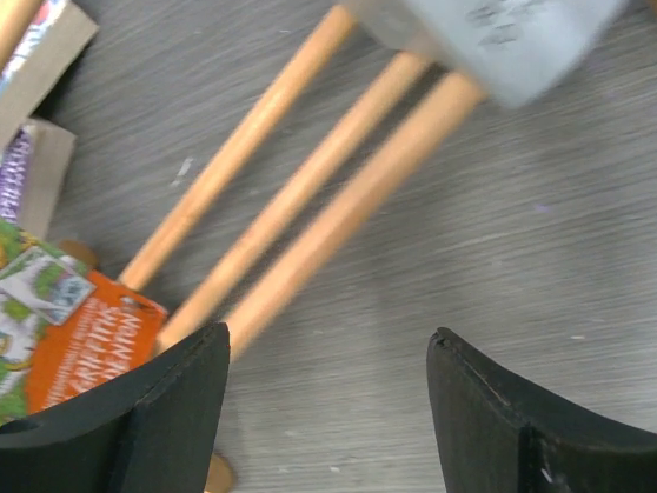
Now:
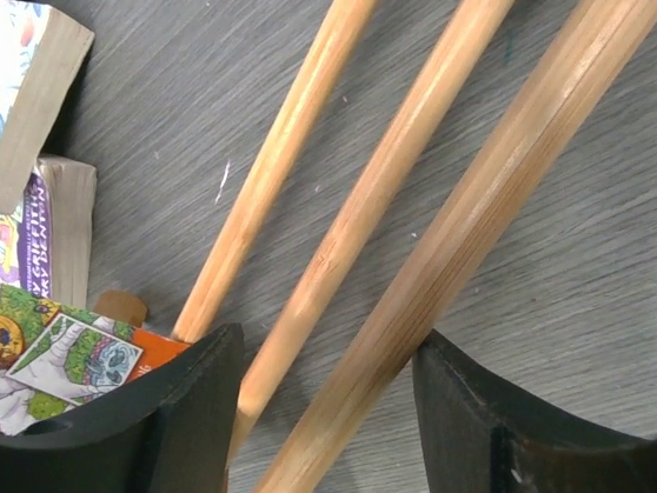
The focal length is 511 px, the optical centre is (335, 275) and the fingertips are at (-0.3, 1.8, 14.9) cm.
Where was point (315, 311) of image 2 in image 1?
[230, 280]
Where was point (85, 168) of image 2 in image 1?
[67, 135]
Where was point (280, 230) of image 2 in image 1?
[220, 218]
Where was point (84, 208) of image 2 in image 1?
[59, 168]
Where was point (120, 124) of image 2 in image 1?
[105, 106]
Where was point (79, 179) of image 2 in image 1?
[60, 143]
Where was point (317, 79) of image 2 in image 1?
[266, 116]
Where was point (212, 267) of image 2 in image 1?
[160, 236]
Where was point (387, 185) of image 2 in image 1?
[299, 202]
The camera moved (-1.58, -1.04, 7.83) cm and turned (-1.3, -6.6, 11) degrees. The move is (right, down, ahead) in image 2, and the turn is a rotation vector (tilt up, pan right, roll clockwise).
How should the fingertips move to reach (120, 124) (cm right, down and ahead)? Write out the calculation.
Match in image 1: (105, 106)
Lens distortion: small, but the shift is too small to rely on once the turn is undone
Estimated depth ≈ 31.6 cm
Right of the camera ≈ -13.4 cm
Down from the camera ≈ -9.5 cm
Offset = (right, down, depth) - fingertips = (-13.4, -9.5, 31.6) - (-0.3, 1.8, 14.9) = (-13.1, -11.3, 16.7) cm
Would closing now pinch that exact spot? no
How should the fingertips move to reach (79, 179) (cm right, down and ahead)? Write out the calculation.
Match in image 1: (60, 143)
Lens distortion: small, but the shift is too small to rely on once the turn is undone
Estimated depth ≈ 32.1 cm
Right of the camera = (x - centre x) · depth / focal length = (79 - 335) · 32.1 / 511 = -16.1 cm
Down from the camera = (y - centre y) · depth / focal length = (179 - 275) · 32.1 / 511 = -6.0 cm
Offset = (right, down, depth) - fingertips = (-16.1, -6.0, 32.1) - (-0.3, 1.8, 14.9) = (-15.8, -7.8, 17.2) cm
Would closing now pinch that exact spot? no
